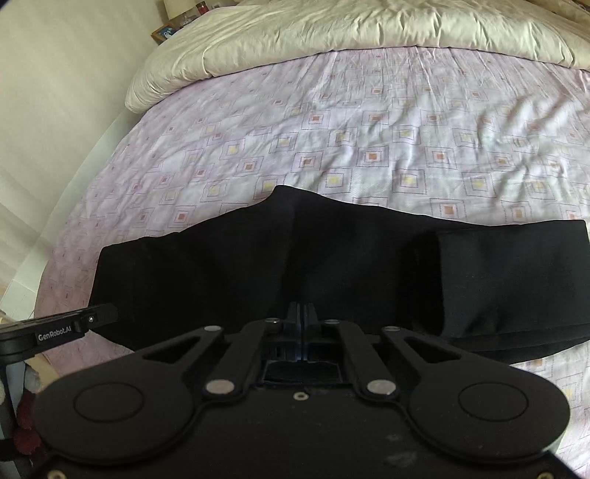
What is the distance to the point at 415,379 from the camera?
0.197 ft

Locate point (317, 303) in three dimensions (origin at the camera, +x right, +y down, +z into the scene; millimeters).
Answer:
(13, 56, 250)

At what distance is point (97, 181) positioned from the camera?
1.839ft

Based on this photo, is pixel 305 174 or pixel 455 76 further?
pixel 455 76

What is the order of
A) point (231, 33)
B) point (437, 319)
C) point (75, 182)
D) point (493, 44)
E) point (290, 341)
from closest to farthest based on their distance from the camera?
point (290, 341) < point (437, 319) < point (493, 44) < point (231, 33) < point (75, 182)

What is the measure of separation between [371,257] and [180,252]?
0.22 m

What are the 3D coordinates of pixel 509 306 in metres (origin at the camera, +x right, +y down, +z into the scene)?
(0.190, 0.058, 0.197)

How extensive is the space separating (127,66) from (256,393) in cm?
194.5

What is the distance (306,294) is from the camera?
0.835 feet

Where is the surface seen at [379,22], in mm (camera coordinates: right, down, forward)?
(165, -475, 435)

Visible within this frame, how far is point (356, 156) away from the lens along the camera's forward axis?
0.34m

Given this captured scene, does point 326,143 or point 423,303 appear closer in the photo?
point 423,303

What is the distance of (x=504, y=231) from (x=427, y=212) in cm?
8.6

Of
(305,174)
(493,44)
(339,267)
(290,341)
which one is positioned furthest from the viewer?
(493,44)

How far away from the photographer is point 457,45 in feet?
1.40

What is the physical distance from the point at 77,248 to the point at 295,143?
0.49 m

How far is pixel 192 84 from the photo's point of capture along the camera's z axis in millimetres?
676

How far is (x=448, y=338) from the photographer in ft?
0.66

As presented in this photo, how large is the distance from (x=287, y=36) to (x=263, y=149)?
354mm

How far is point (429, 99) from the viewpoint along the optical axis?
0.36 metres

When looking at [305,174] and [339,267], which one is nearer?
[339,267]

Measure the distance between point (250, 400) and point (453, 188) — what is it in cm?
30.8

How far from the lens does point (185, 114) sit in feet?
1.84
